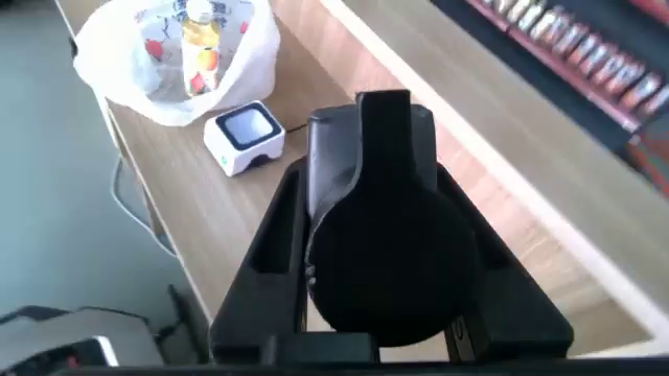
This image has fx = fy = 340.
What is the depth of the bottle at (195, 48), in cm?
59.3
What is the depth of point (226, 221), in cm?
53.6
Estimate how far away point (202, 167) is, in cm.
58.6
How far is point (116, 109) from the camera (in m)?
0.60
